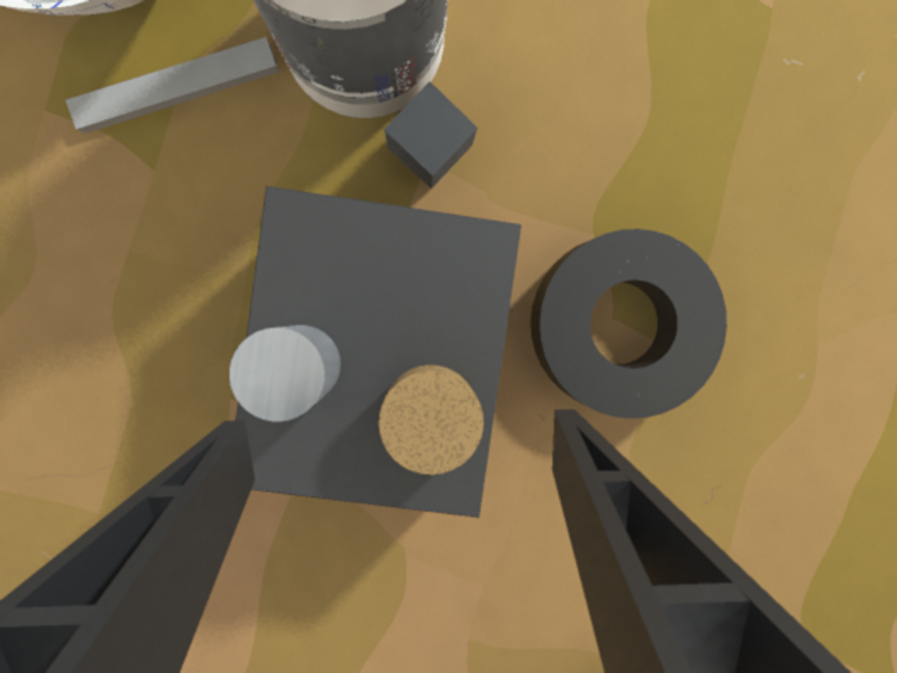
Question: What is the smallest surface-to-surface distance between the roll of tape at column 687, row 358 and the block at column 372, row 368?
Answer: approx. 1.7 cm

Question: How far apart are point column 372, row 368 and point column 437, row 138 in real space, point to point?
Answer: approx. 8.5 cm

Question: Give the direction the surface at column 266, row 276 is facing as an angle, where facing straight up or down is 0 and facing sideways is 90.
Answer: approx. 0 deg

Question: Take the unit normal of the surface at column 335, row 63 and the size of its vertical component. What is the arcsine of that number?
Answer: approx. 0 deg

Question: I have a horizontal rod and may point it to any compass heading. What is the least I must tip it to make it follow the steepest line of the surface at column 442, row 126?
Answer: approx. 0 deg

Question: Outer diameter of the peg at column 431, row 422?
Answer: approx. 2.8 cm

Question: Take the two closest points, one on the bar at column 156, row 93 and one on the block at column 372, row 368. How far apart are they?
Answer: approx. 5.3 cm

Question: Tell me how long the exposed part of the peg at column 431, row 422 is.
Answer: approx. 1.8 cm

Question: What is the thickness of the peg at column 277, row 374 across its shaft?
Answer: approx. 2.3 cm

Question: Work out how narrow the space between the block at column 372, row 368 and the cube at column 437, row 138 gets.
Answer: approx. 1.7 cm

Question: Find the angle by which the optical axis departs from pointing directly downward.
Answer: approx. 4 deg

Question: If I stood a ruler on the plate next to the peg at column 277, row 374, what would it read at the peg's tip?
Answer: approx. 3.0 cm

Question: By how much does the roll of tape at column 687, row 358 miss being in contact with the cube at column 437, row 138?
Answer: approx. 5.4 cm

